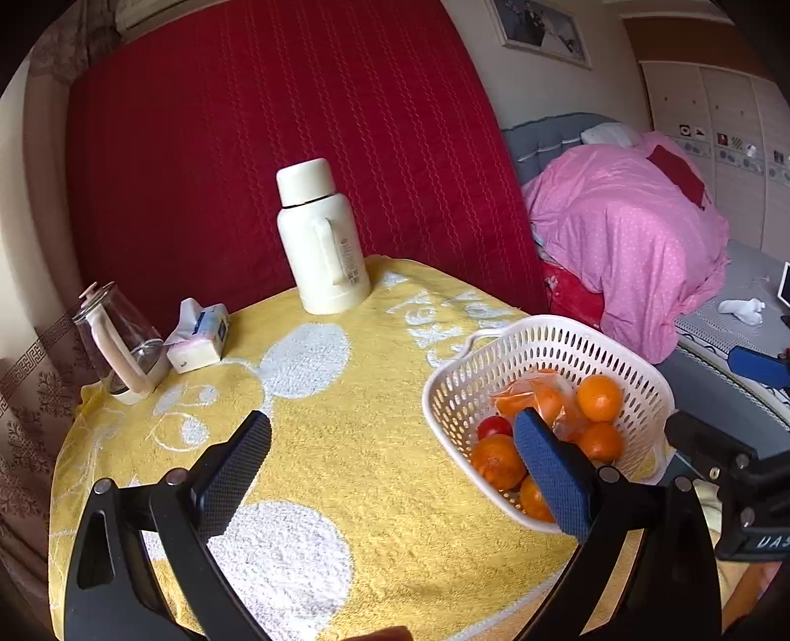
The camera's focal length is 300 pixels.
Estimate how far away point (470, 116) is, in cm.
97.8
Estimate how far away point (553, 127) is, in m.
1.29
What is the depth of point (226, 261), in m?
0.86
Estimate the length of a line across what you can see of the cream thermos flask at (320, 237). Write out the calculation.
True size ≈ 11.9 cm
Edge pixels: (283, 247), (356, 228)
Apparent size = √((356 − 283)² + (247 − 228)²) = 75 px
